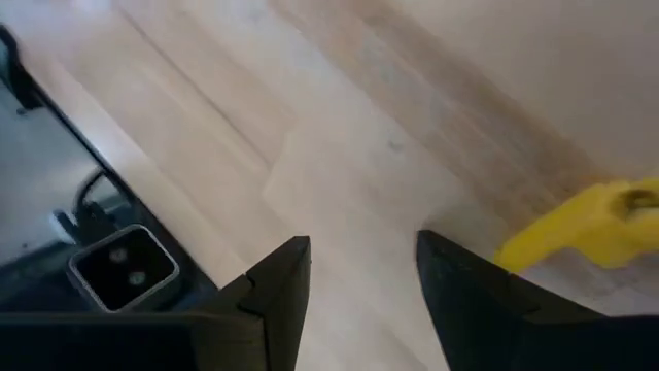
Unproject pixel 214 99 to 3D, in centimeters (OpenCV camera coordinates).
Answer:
(-4.9, -3.8, 14.2)

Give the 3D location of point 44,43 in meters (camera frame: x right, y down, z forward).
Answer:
(-0.184, -0.093, 0.213)

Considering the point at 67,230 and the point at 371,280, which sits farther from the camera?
the point at 67,230

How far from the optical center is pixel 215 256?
193 mm

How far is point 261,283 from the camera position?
69mm

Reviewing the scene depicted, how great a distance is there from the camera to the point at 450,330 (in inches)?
3.26

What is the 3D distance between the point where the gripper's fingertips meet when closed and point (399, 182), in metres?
0.02

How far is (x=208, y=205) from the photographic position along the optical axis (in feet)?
0.58

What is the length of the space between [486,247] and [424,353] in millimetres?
57

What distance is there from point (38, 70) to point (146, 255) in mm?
161

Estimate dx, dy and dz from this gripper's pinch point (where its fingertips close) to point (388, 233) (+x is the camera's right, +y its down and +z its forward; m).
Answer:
(0.010, -0.003, 0.008)

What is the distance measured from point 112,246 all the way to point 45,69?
138mm

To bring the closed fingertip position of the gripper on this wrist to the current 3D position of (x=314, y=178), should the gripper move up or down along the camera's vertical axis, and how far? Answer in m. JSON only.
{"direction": "up", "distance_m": 0.022}

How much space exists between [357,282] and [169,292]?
0.13 metres

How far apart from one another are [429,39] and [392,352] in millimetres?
121

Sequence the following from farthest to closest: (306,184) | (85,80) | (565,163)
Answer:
(85,80) > (306,184) > (565,163)

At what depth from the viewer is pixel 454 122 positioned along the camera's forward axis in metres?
0.09

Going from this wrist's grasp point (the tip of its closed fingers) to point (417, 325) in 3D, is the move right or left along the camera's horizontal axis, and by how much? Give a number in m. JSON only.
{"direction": "right", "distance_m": 0.023}

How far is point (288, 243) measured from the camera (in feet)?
0.31

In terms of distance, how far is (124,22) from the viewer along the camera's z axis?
157 millimetres

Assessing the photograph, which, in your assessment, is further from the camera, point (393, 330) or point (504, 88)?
point (393, 330)

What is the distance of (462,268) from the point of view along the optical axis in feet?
0.25

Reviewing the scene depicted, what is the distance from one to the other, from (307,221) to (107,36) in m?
0.14

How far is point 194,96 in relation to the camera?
0.15 m

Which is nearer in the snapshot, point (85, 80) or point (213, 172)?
point (213, 172)

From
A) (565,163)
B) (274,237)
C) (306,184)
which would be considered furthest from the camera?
(274,237)

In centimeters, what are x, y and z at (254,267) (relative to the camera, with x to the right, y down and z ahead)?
(-1.8, 1.8, 7.8)
